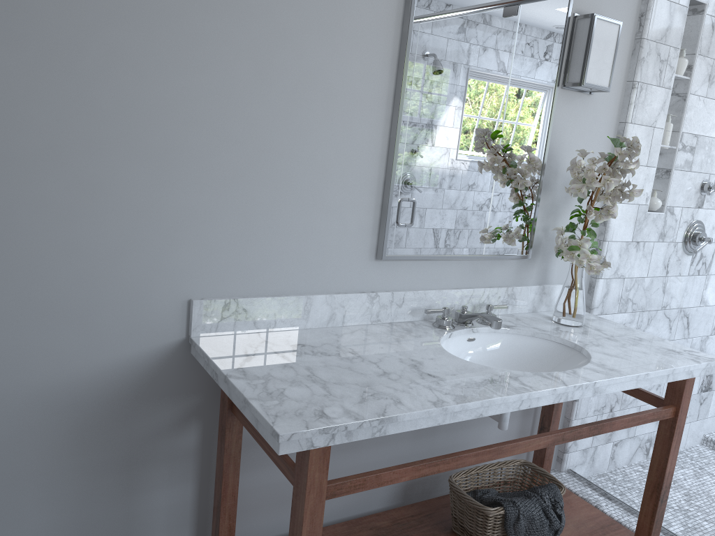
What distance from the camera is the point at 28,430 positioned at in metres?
1.61

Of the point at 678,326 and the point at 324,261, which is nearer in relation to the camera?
the point at 324,261

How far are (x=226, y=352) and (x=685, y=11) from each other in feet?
19.0

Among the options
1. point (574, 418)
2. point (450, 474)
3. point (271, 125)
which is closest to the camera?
point (271, 125)

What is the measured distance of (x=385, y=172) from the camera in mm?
1998

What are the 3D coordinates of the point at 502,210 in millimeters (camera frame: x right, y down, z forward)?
(530, -211, 2263)

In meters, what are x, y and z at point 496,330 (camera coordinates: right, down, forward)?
(0.49, 0.22, 2.21)

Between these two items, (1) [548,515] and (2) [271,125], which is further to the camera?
(1) [548,515]

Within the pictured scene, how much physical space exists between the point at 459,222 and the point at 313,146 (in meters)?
0.62

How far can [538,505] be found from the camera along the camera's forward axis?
6.67 ft

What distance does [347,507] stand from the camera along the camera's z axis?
2237 mm

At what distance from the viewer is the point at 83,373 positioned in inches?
65.0

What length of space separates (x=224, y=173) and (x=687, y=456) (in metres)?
4.47

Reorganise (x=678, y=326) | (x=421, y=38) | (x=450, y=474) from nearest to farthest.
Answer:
(x=421, y=38) < (x=450, y=474) < (x=678, y=326)

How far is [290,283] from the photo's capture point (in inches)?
75.2

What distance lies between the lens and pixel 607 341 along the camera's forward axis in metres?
2.18

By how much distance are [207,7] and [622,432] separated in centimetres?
451

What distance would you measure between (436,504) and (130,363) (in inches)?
50.6

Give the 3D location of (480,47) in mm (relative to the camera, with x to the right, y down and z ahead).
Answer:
(408, -729, 2049)

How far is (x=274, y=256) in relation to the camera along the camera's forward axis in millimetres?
1862

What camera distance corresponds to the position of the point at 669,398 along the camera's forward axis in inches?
84.0

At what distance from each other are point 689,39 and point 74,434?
19.8ft

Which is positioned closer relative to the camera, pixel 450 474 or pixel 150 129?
pixel 150 129
